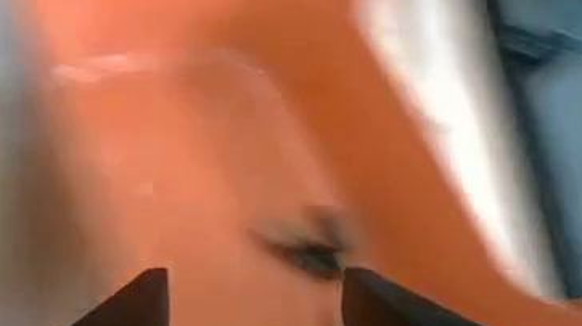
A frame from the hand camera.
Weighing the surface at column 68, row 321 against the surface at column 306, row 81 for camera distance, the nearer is the surface at column 68, row 321.
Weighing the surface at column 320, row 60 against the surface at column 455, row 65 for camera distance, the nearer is the surface at column 320, row 60.
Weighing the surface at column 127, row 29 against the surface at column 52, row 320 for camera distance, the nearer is the surface at column 52, row 320.
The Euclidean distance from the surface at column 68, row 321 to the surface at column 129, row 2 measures 155 mm.
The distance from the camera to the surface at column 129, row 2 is 253 mm.
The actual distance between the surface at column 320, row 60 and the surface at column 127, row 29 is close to 108 mm.
